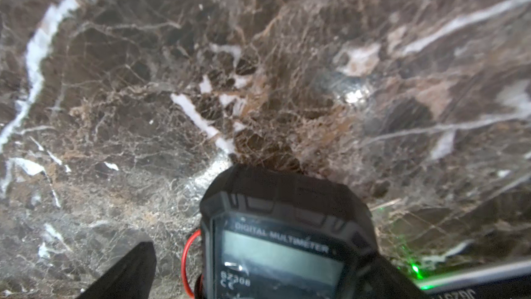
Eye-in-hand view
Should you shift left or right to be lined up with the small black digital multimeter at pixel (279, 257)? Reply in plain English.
Right!
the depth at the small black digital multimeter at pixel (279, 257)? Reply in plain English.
I'd estimate 7.8 centimeters.
